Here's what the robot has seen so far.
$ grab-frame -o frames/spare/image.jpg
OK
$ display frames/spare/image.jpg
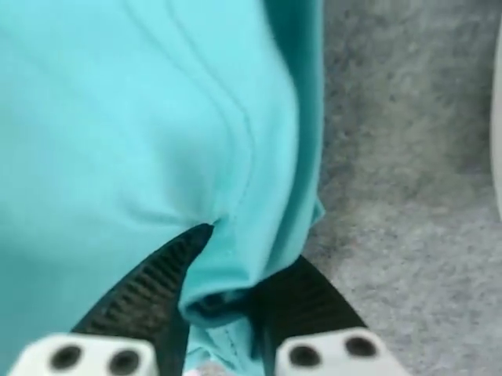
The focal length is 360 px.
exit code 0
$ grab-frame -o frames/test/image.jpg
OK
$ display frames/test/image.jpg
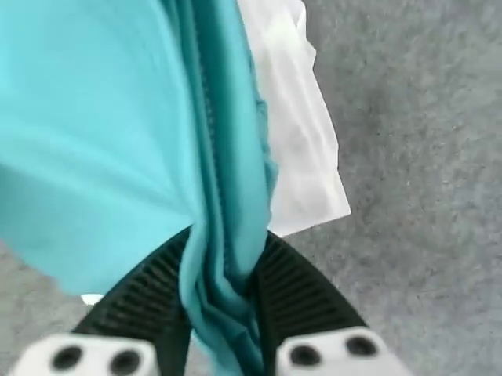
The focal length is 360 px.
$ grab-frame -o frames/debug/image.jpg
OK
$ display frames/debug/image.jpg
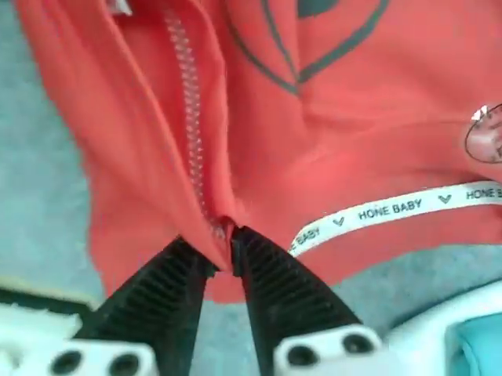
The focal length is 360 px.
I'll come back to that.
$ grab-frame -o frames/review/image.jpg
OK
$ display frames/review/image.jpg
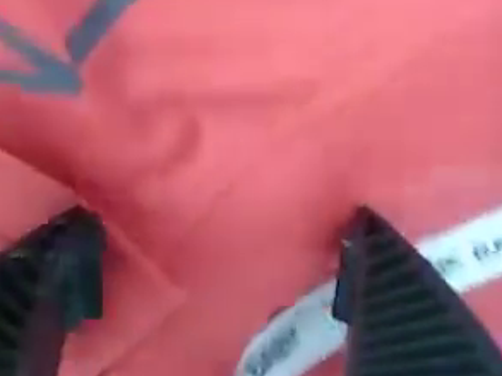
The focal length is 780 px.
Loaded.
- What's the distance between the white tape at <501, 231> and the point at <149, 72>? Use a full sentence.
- Taking depth into account, the white tape at <501, 231> and the point at <149, 72> are 6.3 centimeters apart.
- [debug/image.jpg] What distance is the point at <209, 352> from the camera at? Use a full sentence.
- From where the picture was taken, the point at <209, 352> is about 20.3 centimeters away.
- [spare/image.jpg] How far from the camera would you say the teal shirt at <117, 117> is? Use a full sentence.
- Looking through the camera, the teal shirt at <117, 117> is about 9.6 centimeters away.
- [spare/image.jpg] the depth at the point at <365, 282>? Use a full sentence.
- The point at <365, 282> appears at a camera distance of 12.9 centimeters.
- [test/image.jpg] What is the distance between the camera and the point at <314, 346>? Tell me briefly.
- The depth at the point at <314, 346> is 7.6 centimeters.
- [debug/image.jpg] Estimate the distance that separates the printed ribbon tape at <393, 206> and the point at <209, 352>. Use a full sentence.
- A straight line from the printed ribbon tape at <393, 206> to the point at <209, 352> would be 13.0 centimeters long.
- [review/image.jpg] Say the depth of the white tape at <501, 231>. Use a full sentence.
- The white tape at <501, 231> is at a depth of 13.5 centimeters.
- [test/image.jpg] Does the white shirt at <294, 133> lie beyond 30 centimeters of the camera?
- no
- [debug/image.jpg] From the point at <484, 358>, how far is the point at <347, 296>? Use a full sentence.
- The 3D distance between the point at <484, 358> and the point at <347, 296> comes to 6.3 centimeters.
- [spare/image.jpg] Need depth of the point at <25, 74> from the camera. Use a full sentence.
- The camera sees the point at <25, 74> at a depth of 9.1 centimeters.
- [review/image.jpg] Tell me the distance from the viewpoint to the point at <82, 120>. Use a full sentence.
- The photo places the point at <82, 120> at a depth of 11.9 centimeters.
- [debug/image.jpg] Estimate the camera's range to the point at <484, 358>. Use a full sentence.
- From the lens, the point at <484, 358> is about 15.6 centimeters away.
